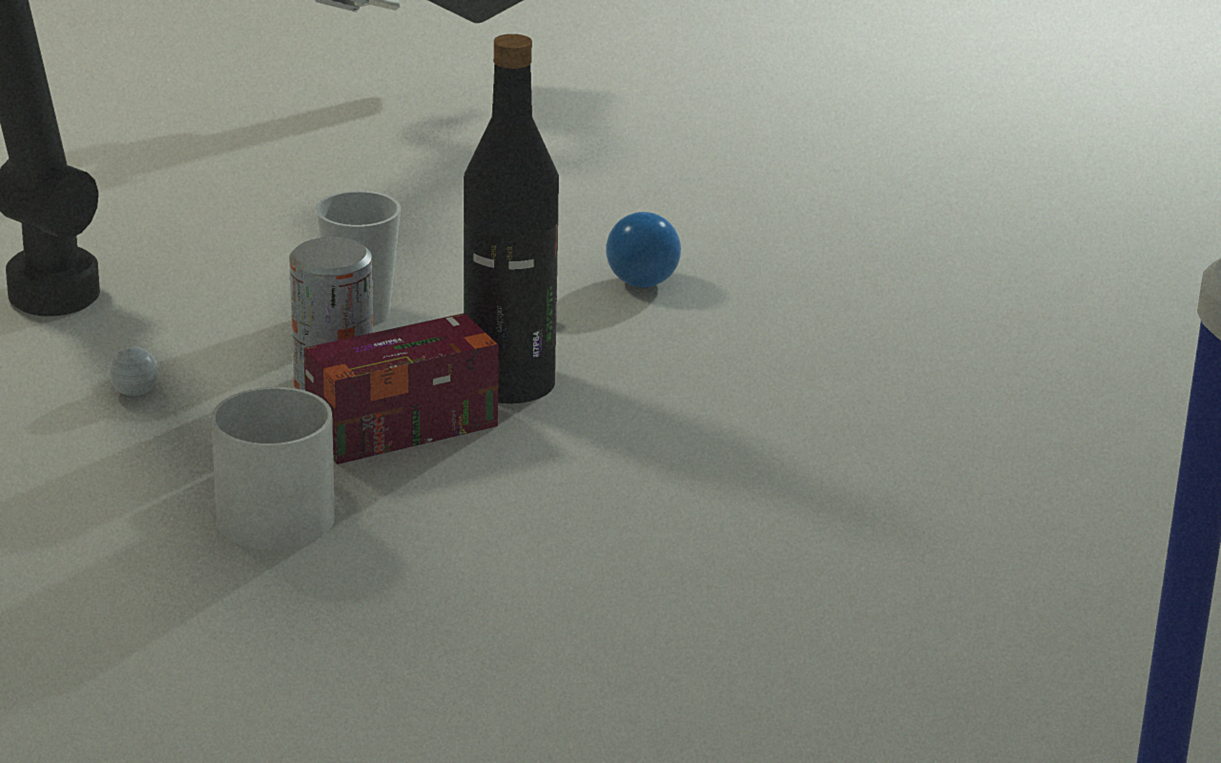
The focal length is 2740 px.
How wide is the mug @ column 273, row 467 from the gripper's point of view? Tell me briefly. Looks like 0.3 feet.
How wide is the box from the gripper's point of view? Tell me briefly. Looks like 0.3 feet.
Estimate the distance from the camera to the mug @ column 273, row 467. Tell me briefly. Around 6.6 feet.
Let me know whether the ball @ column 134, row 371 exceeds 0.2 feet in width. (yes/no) No
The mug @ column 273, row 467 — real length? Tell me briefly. close to 0.4 feet
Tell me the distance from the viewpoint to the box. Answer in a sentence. The depth is 7.0 feet.
